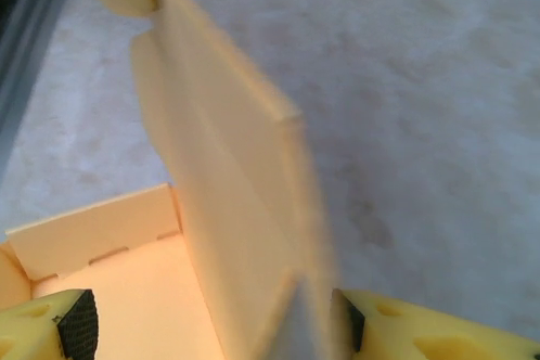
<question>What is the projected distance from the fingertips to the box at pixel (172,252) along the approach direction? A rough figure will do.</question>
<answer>15 cm</answer>
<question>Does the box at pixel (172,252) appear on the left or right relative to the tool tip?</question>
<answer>left</answer>
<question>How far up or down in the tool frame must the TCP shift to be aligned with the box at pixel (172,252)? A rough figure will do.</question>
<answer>11 cm down</answer>
